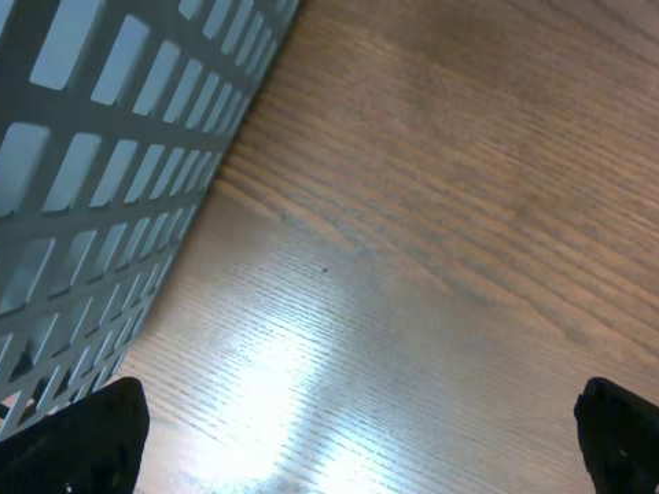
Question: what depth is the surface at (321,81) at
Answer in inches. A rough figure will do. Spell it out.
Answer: twelve inches

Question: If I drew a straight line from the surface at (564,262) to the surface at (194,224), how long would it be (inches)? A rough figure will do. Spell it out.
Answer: eleven inches

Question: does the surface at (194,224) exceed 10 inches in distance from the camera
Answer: yes

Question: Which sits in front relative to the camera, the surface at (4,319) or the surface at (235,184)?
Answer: the surface at (4,319)

